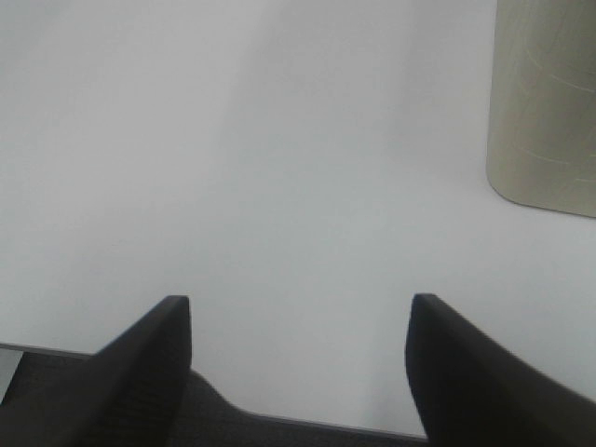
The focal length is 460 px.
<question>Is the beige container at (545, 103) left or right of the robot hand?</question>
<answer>right</answer>
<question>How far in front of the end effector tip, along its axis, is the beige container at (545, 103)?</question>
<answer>185 mm</answer>
